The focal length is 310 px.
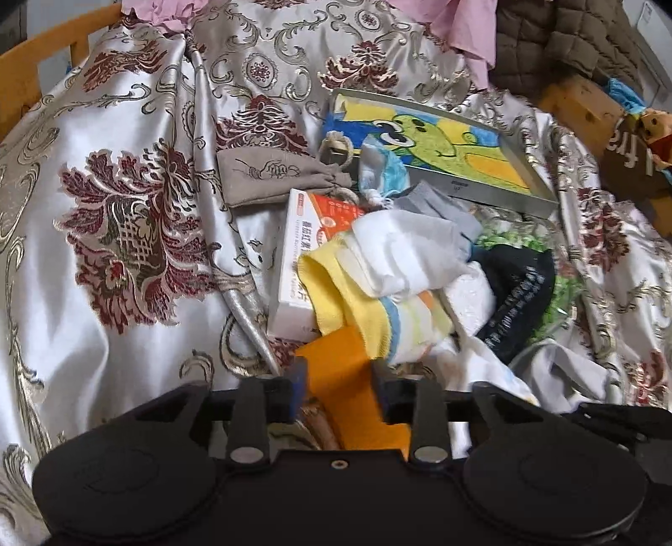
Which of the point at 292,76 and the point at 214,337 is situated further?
the point at 292,76

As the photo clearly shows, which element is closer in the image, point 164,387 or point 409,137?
point 164,387

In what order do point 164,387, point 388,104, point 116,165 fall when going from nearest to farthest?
point 164,387 → point 116,165 → point 388,104

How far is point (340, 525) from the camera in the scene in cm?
4.2

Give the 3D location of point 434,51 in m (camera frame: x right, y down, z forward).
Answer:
(0.210, -0.537, 0.533)

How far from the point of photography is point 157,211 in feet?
0.72

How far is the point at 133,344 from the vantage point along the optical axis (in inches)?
6.95

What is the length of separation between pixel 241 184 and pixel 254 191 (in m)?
0.01

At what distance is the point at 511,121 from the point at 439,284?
1.972ft

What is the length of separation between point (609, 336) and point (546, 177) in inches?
12.91

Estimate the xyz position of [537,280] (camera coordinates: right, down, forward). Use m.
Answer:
(0.171, -0.008, 0.235)

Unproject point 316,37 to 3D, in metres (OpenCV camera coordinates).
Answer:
(-0.046, -0.480, 0.454)

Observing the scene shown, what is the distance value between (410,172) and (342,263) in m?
0.22

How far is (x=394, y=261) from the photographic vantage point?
0.697 ft

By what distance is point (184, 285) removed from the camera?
0.739ft

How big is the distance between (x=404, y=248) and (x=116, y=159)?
248 millimetres

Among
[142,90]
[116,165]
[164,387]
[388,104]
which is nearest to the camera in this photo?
[164,387]

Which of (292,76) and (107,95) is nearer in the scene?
(107,95)

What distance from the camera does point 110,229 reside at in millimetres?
171

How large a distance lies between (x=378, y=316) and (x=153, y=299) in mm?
165

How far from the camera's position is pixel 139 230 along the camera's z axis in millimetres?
197

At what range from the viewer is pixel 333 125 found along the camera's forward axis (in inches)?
15.62

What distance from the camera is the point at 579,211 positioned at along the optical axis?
42.4 centimetres
